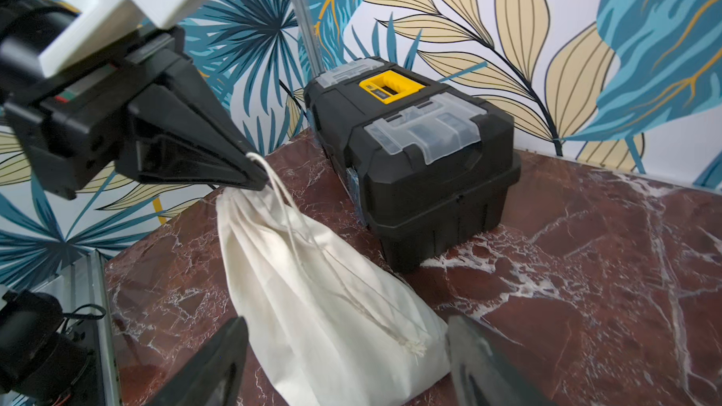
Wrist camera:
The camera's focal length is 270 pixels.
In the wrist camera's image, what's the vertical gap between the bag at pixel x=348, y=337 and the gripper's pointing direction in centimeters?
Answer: down: 10
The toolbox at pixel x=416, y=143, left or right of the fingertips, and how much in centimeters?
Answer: right: 8
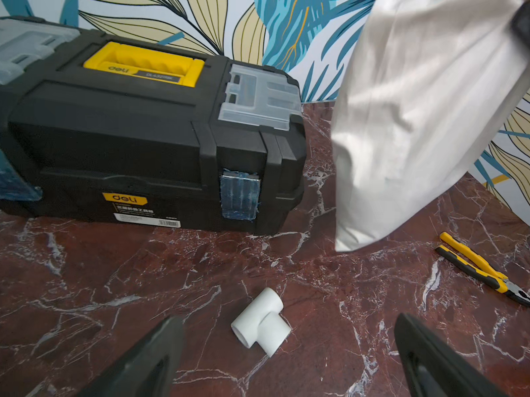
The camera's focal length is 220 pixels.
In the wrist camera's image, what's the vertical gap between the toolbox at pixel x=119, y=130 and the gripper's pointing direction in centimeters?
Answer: up: 4
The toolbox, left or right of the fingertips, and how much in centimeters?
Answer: left: 17
